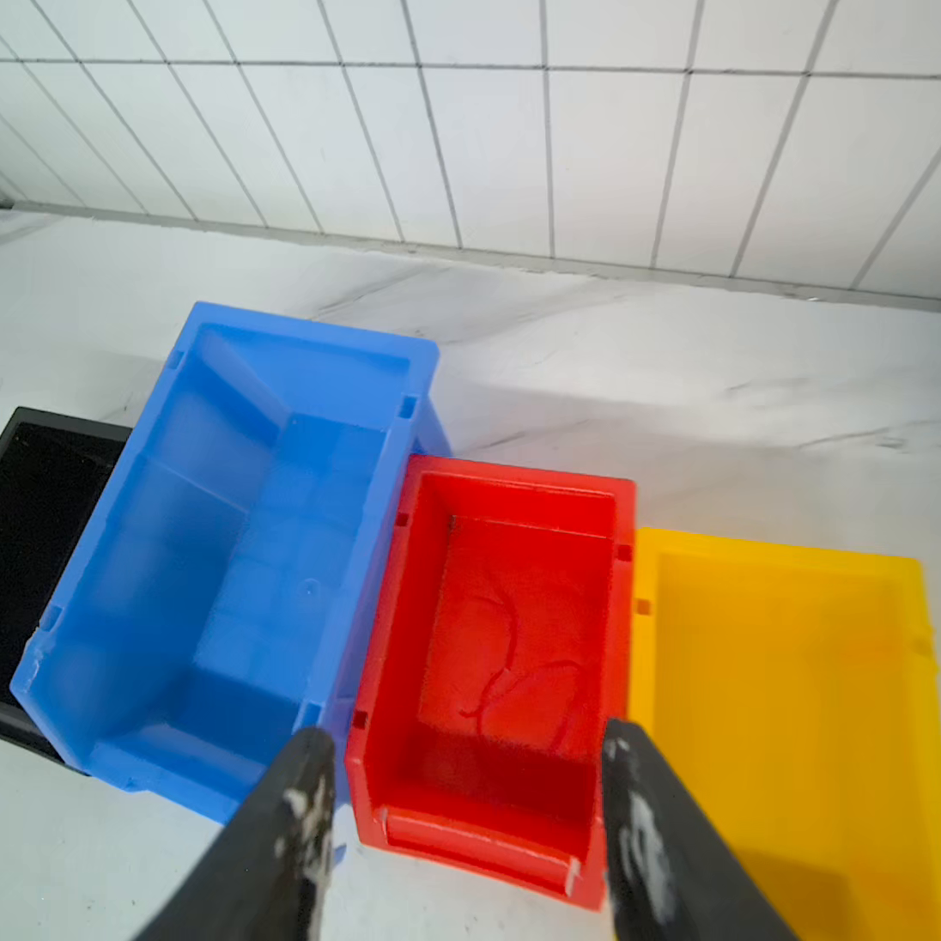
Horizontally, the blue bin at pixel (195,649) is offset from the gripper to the left.
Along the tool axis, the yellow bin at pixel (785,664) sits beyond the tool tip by 163mm.
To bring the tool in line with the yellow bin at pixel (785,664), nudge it right.
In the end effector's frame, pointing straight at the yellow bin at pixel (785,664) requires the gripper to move down.
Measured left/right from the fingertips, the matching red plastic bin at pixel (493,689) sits 13mm right.
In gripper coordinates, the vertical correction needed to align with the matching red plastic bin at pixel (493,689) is 185mm down.
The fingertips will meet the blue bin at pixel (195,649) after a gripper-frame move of 176mm left, 196mm down and 207mm forward.
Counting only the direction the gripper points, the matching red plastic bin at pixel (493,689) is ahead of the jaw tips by 171mm.
